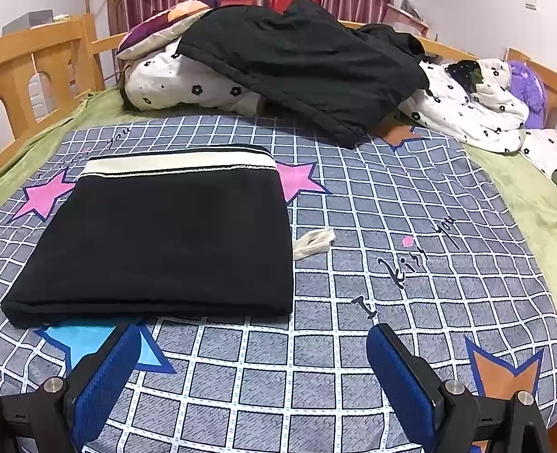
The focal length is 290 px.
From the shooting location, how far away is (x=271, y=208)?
326 mm

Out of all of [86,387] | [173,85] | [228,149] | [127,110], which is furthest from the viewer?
[127,110]

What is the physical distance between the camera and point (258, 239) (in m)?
0.30

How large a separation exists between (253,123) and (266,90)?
91 millimetres

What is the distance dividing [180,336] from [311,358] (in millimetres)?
124

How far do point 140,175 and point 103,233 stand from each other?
0.12 meters

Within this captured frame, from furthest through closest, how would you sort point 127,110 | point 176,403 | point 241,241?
1. point 127,110
2. point 241,241
3. point 176,403

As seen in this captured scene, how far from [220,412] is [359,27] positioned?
1119 mm

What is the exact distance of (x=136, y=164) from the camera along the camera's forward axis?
1.274ft

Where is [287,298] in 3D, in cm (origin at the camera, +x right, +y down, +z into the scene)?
(0.9, 6.7, 26.5)

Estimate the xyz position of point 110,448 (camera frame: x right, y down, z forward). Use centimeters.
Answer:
(-13.4, 17.9, 15.3)

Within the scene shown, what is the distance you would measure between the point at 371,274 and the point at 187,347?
21.5cm

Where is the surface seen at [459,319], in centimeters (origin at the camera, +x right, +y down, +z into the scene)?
(20.8, 10.0, 27.0)

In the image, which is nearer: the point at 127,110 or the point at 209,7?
the point at 209,7

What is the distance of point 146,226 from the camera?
12.01 inches

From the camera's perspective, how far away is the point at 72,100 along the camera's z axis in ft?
2.74

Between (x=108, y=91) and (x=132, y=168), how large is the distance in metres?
0.85

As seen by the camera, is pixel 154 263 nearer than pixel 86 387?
No

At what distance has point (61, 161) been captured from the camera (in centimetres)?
53.7

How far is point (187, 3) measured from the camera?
2.103ft

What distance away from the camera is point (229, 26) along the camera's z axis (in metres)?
0.55

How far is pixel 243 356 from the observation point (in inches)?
9.36
